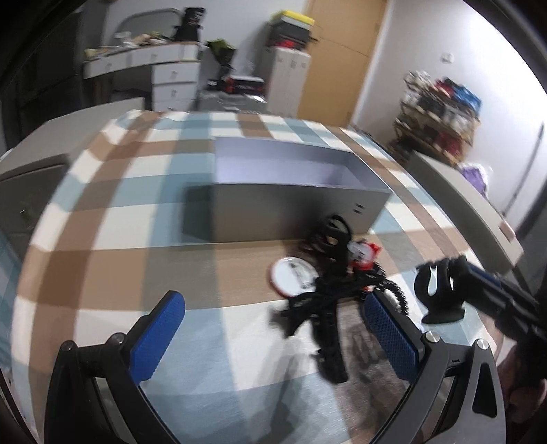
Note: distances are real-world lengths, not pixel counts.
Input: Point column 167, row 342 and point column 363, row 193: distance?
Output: 7.7 in.
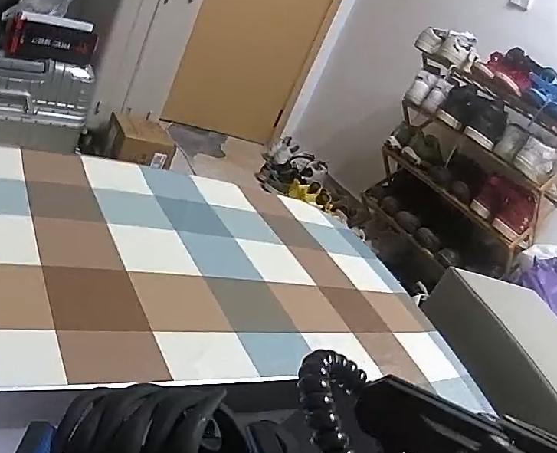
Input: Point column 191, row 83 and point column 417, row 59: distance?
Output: 42.2 in.
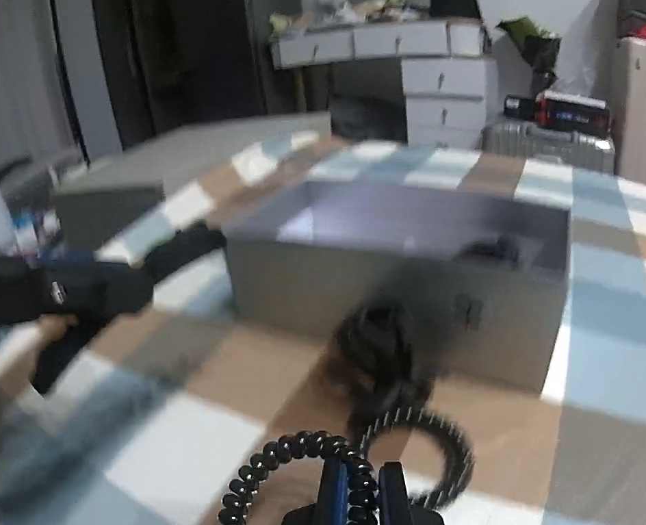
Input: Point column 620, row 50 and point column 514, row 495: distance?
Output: 71.2 in.
